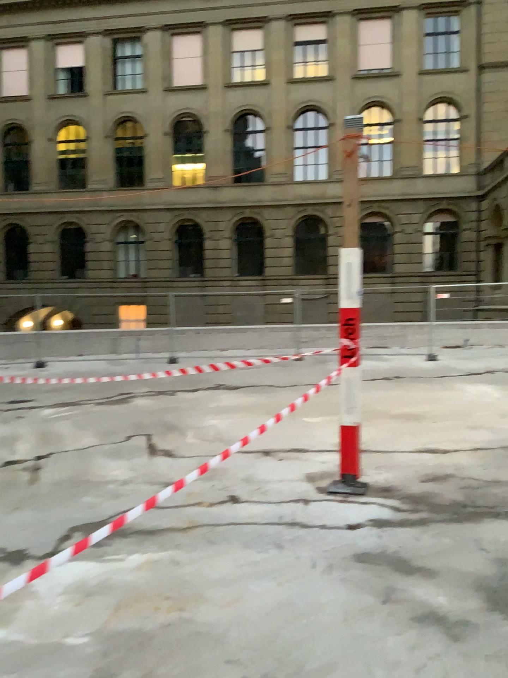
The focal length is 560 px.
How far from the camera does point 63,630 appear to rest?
9.02 feet

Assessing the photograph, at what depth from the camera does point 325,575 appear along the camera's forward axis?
3.18 metres

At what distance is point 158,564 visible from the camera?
342 centimetres

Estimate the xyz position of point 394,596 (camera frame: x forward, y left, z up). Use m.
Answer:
(2.92, -0.73, -1.37)

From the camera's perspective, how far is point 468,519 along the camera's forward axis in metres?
3.94

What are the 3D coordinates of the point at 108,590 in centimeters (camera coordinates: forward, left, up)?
(313, 80, -144)

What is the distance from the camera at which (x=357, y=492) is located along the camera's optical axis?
4516 millimetres

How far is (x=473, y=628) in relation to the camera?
2.63 meters

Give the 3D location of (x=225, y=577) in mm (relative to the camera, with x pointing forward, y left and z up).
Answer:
(3213, 160, -1403)

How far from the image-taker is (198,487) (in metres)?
4.77

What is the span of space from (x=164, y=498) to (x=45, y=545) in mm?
1054

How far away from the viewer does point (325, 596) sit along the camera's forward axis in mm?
2951

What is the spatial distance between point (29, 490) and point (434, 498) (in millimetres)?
3306

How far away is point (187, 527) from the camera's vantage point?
156 inches
